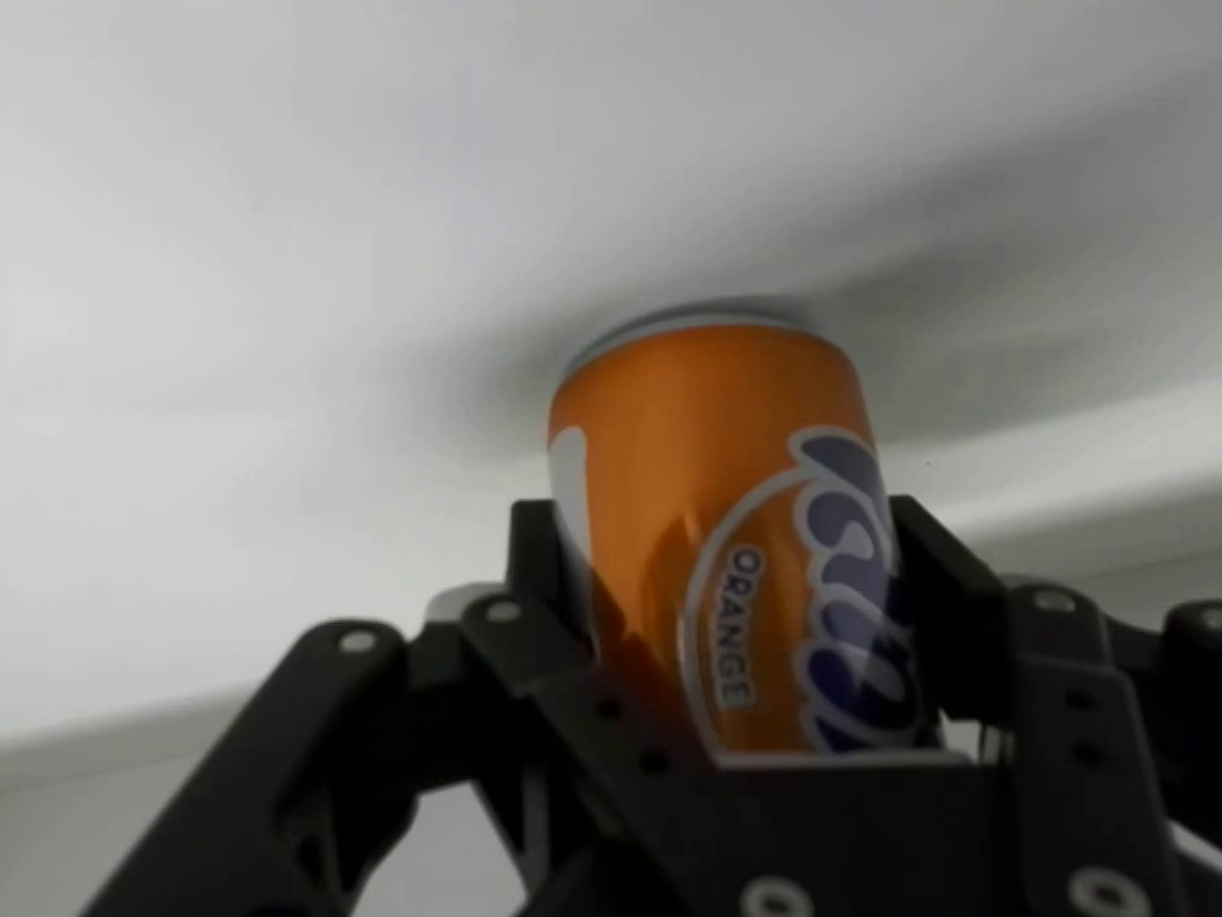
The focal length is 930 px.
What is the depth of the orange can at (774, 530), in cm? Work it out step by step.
Actual span ≈ 4.9 cm
Endpoints: (575, 554), (891, 516)
Span in pixels = √((891 − 575)² + (554 − 516)²) = 318 px
Depth = focal length × actual span ÷ span in pixels = 930 × 4.9 ÷ 318 = 14.3 cm
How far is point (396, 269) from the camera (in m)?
0.13
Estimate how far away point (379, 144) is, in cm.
11.3
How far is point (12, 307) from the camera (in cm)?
13.2
